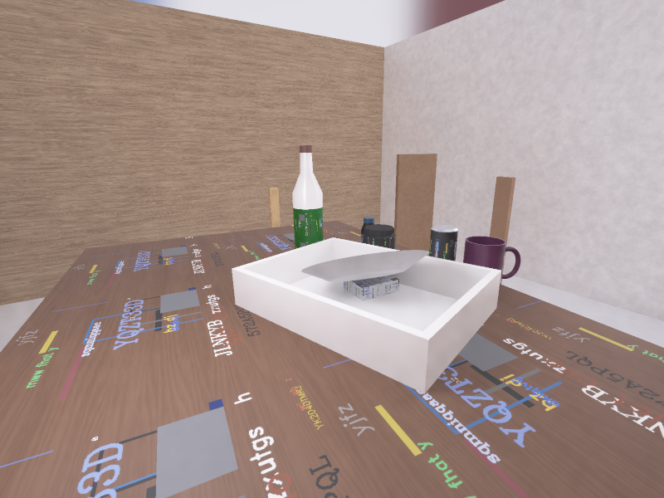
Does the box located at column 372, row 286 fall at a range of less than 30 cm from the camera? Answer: nope
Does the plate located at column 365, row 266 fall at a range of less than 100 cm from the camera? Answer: yep
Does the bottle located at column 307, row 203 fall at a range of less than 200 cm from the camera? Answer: yep
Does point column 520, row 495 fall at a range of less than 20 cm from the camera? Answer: nope
